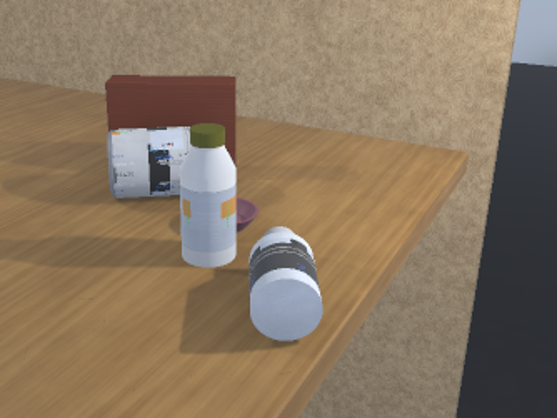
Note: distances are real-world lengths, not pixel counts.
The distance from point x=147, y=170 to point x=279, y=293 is 10.6 in.
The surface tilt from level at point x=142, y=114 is 90 deg.
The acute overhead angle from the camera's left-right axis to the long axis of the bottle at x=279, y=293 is 87 deg.
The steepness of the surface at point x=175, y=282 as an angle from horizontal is 0 deg.
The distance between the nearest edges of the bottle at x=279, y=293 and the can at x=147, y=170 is 5.9 in.
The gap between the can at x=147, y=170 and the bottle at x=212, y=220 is 3.5 in.
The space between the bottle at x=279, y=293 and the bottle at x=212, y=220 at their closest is 1.2 in.
